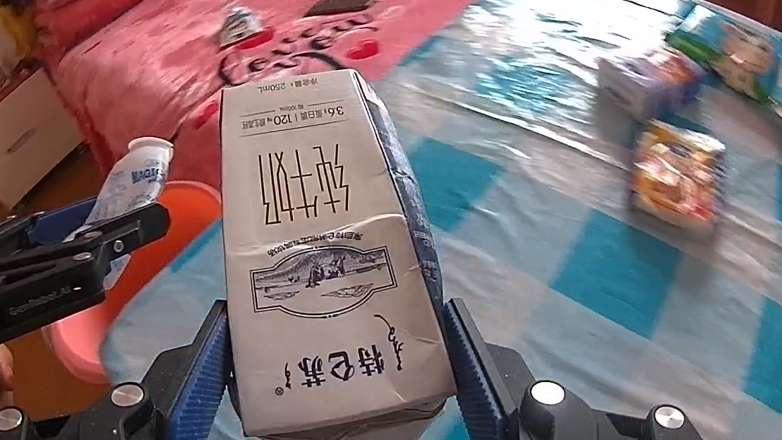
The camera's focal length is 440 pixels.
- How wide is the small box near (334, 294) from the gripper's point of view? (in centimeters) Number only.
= 5.5
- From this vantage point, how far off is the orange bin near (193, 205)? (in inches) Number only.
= 17.4
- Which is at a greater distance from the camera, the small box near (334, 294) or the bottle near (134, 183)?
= bottle
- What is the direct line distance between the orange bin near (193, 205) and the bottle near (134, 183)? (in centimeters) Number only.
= 22.7
